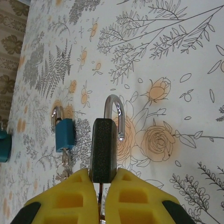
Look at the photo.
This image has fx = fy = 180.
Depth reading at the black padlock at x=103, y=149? 0.080 metres
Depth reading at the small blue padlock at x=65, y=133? 0.215 metres
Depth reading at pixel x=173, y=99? 0.130 metres
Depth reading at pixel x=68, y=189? 0.072 metres
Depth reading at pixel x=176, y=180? 0.120 metres
